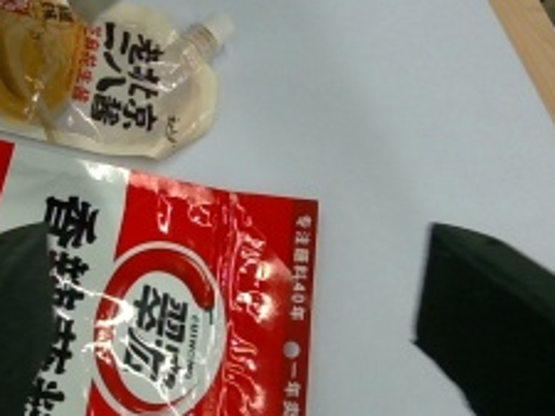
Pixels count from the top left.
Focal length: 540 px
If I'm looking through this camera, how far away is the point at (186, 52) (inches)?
around 11.7 in
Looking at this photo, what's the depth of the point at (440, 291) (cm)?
around 10.0 cm
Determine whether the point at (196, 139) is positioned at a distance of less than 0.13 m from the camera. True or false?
false
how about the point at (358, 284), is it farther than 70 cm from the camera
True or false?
false
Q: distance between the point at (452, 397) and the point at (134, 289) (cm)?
around 18.7 cm
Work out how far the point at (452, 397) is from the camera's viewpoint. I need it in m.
around 0.311 m
